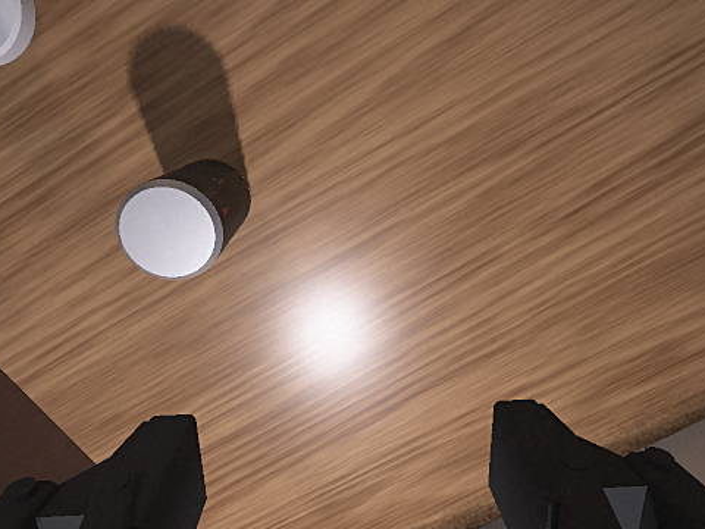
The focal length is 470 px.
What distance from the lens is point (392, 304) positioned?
0.45 m

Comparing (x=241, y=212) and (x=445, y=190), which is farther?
(x=445, y=190)

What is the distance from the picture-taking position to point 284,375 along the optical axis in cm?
46.9

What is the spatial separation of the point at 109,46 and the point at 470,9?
0.29 m

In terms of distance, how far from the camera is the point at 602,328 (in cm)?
47.0

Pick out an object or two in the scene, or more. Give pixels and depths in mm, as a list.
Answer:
- can (182,219): 291 mm

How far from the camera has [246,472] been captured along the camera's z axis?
505 millimetres

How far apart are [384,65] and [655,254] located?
1.037 ft

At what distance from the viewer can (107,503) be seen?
0.07 metres

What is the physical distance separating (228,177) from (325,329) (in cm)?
17.5

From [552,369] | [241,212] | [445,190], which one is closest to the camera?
[241,212]

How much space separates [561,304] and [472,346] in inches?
3.82

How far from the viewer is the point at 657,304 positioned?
46.4 cm

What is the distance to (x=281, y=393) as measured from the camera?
0.47m

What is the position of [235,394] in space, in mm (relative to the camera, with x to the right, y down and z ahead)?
(-118, 132, 473)

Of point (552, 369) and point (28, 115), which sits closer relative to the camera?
point (28, 115)

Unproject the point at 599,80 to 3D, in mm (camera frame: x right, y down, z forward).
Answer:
(210, -156, 392)

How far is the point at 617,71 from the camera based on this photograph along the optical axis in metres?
0.39
